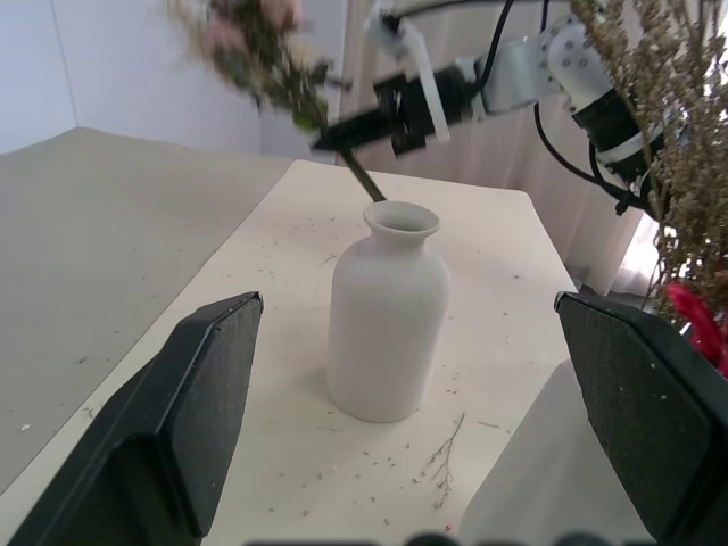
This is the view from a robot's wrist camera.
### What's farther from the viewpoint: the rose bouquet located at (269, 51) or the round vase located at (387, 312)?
The rose bouquet.

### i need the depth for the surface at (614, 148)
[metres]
0.36 metres.

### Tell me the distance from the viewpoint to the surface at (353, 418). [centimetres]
31 centimetres.

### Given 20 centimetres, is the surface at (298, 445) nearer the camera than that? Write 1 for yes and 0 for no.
0

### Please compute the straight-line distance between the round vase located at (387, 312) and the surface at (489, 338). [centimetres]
17 centimetres.

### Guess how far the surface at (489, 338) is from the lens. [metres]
0.39 metres.

